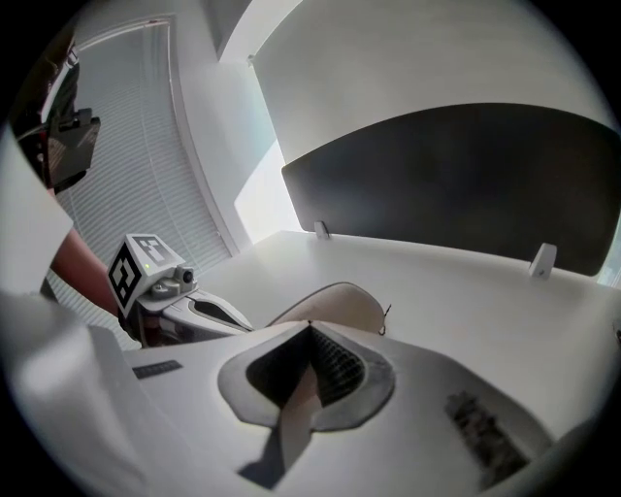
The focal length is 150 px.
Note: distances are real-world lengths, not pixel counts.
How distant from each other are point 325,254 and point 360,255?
94mm

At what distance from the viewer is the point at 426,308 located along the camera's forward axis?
0.16 metres

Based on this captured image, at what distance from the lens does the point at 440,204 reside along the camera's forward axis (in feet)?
0.63

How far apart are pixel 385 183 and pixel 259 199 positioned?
1.897 ft

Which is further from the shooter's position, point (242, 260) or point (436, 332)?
point (242, 260)

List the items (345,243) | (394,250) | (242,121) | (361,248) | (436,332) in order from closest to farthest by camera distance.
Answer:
(436,332) → (394,250) → (361,248) → (345,243) → (242,121)

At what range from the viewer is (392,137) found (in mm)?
190

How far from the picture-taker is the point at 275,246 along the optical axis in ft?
1.84

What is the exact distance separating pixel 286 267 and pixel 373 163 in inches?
12.40

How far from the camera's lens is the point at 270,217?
0.71 metres

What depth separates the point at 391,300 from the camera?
19.7cm

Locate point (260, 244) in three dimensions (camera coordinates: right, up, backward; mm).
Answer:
(-233, 21, -645)

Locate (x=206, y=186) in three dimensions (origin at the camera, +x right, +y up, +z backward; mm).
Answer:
(-442, 260, -509)

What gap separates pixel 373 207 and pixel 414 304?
0.20 m

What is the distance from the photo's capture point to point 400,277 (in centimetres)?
22.8

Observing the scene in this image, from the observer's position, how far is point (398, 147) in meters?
0.19

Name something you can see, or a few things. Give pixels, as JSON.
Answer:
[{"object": "case", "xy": [334, 305]}]

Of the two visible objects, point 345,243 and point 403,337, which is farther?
point 345,243
